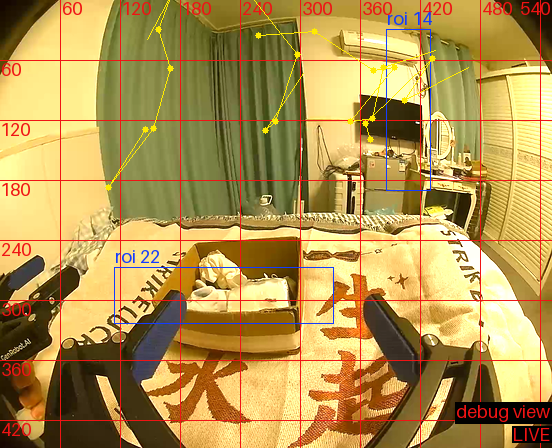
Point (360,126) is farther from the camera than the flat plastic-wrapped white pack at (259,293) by 1.6 meters.
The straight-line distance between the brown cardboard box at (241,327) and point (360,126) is 2.2 meters.
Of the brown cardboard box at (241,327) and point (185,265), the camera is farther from point (185,265).
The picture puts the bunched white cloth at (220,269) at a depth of 0.4 meters.
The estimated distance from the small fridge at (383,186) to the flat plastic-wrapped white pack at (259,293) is 1.8 meters.
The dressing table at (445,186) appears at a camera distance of 1.5 meters.
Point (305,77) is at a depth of 1.8 meters.
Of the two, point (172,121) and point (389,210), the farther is point (389,210).
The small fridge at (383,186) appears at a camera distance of 1.7 meters.
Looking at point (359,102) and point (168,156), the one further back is point (359,102).
